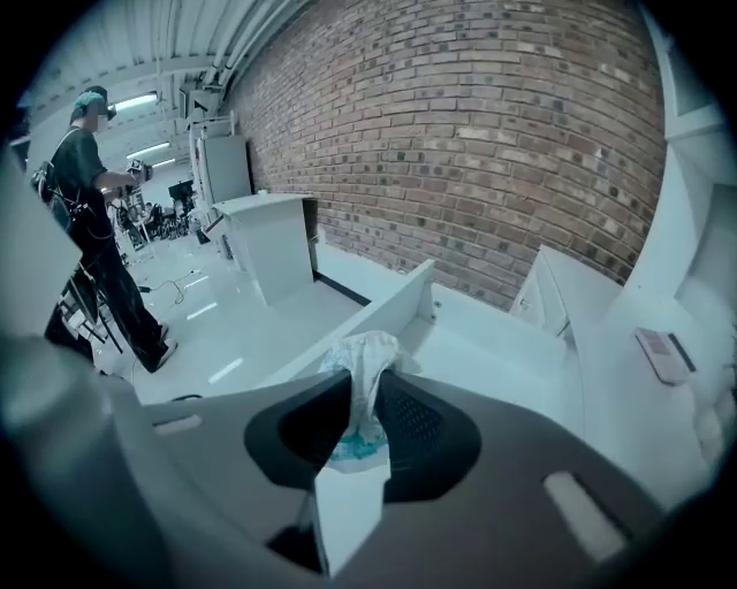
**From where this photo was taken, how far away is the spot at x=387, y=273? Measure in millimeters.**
The camera is 1086 millimeters from the spot at x=387, y=273.

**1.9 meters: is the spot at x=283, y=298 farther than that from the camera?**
no

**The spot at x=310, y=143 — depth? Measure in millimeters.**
I'd estimate 998 millimeters.

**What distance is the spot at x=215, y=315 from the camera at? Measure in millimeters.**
That's 1142 millimeters.

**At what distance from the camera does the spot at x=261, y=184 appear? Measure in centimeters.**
I'd say 169.8 centimeters.

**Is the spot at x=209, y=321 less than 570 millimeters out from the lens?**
no

